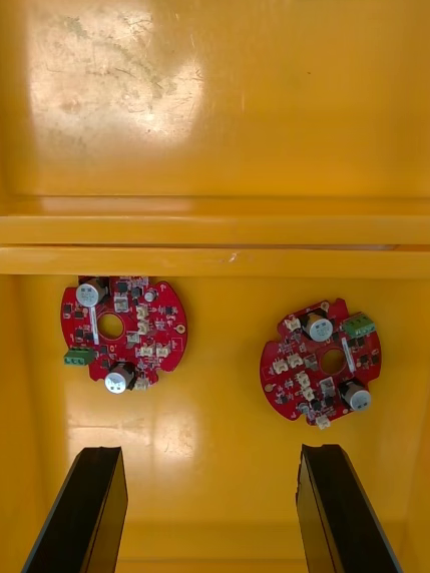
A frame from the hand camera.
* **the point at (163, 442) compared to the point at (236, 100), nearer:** point at (236, 100)
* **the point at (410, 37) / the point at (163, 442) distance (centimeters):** 32.4
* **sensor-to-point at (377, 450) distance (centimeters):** 31.4
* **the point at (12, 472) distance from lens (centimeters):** 27.9
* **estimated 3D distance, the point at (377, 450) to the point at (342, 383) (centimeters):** 7.5
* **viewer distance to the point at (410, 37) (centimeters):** 23.0
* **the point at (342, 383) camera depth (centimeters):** 28.7
